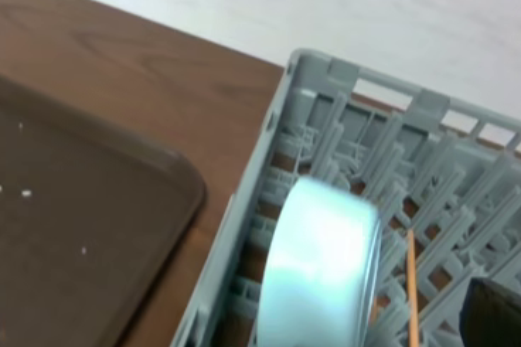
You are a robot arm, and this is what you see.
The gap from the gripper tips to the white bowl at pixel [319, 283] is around 14.2 cm.
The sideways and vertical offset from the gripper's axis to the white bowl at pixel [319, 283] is 4.4 cm right and 8.2 cm down.
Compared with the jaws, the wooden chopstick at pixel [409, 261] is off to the right.
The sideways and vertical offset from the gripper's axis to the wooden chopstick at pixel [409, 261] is 15.2 cm right and 17.3 cm down.
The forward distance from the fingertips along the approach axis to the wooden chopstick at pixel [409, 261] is 24.2 cm.
